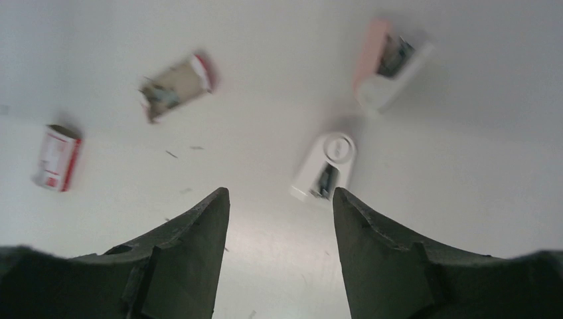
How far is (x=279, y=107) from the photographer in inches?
10.07

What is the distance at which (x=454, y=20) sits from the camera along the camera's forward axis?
214 millimetres

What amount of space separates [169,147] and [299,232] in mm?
155

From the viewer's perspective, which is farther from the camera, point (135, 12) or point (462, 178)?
point (135, 12)

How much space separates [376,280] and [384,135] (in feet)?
0.570

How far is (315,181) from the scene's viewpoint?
0.755 ft

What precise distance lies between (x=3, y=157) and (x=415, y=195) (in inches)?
18.54

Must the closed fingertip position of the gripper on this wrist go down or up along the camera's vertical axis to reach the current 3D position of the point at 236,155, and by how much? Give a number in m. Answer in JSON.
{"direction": "up", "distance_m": 0.021}

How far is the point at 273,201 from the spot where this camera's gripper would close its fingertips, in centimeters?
12.0

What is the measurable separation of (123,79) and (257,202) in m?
0.189

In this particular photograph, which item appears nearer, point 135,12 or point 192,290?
point 192,290

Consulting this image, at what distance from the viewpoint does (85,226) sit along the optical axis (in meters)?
0.329

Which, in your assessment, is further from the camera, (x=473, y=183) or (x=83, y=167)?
(x=83, y=167)

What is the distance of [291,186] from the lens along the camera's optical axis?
261 millimetres

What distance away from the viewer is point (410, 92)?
0.744 ft

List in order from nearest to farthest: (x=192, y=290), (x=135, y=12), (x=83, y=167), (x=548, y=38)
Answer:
1. (x=192, y=290)
2. (x=548, y=38)
3. (x=135, y=12)
4. (x=83, y=167)

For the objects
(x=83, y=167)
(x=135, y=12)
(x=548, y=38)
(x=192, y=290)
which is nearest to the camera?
(x=192, y=290)

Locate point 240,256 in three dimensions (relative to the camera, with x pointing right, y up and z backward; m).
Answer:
(-0.043, -0.096, -0.282)

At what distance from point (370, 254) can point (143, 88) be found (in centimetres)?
28.3

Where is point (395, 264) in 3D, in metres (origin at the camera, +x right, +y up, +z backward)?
(0.027, -0.025, -0.068)

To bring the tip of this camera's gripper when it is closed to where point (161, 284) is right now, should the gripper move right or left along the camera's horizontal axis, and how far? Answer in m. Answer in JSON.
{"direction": "left", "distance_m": 0.026}

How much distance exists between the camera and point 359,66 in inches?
8.37

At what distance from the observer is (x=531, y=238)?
21.7 centimetres

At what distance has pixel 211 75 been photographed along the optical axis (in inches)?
10.58

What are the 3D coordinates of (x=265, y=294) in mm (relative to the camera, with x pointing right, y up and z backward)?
(-18, -132, -280)

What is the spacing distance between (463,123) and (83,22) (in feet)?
1.240

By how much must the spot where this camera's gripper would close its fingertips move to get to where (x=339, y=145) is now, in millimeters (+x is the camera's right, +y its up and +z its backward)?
(45, 28, -70)
